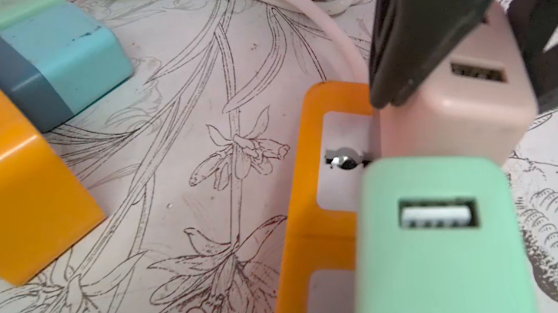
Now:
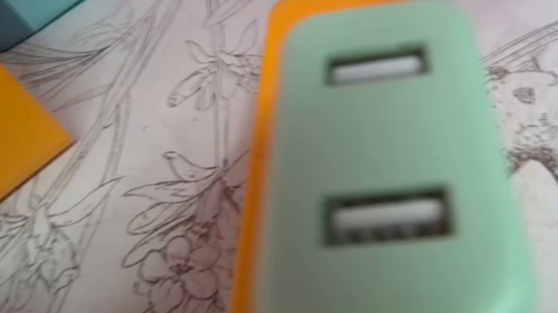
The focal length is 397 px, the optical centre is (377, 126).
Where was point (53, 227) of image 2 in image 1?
[84, 297]
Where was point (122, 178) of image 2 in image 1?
[147, 252]
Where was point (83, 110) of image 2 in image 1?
[115, 188]
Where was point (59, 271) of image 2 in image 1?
out of view
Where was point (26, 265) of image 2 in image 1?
out of view
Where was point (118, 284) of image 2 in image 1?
out of view
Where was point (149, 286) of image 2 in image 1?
out of view
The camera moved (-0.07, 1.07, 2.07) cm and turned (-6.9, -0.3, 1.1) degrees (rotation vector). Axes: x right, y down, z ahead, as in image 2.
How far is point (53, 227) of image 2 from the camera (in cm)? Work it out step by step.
Same point in image 1: (84, 297)
Lens distortion: small, but non-square pixels can throw off triangulation
Depth by eye ≈ 11.0 cm
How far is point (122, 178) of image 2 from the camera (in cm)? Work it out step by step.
Same point in image 1: (147, 252)
Lens distortion: small, but non-square pixels can throw off triangulation
Depth by eye ≈ 11.9 cm
